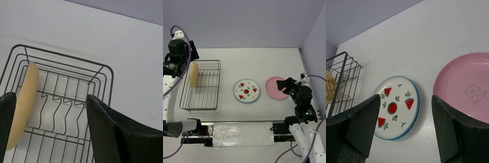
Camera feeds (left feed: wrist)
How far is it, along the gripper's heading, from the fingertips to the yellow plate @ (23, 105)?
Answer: roughly 8 cm
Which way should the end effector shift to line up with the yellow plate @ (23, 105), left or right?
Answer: left
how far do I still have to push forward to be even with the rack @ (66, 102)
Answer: roughly 18 cm
